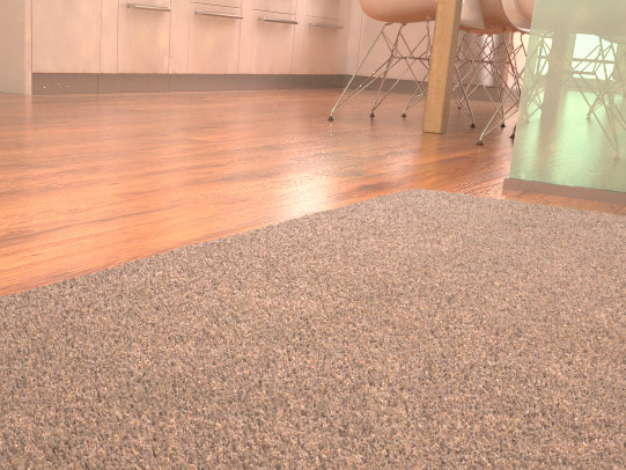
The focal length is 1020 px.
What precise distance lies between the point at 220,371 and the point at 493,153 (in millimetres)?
2708

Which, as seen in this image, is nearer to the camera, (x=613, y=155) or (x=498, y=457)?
(x=498, y=457)

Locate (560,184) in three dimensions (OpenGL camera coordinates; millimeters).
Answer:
(596, 116, -2542)

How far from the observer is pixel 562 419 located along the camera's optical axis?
34.4 inches

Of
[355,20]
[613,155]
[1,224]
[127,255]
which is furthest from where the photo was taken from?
[355,20]

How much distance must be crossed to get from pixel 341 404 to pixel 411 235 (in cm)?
88

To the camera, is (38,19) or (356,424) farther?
(38,19)

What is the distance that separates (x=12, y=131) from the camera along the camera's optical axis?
3.05m

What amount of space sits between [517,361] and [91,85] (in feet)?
14.0

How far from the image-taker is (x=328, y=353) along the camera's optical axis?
3.33 feet

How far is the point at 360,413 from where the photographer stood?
853mm

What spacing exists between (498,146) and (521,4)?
49cm

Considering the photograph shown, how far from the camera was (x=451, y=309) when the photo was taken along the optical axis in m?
1.24

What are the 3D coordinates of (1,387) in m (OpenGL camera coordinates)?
(-0.26, -0.13, -0.84)

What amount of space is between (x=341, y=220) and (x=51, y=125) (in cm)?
177

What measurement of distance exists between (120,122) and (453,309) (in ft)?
8.44

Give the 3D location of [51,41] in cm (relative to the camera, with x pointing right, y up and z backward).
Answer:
(-117, 86, -470)

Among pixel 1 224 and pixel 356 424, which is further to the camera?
pixel 1 224

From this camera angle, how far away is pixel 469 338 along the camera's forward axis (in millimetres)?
1113

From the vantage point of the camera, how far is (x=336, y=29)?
745 cm

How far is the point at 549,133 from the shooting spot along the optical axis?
2541 mm

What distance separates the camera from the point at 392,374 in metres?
0.97

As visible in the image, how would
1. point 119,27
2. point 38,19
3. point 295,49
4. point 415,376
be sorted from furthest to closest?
1. point 295,49
2. point 119,27
3. point 38,19
4. point 415,376
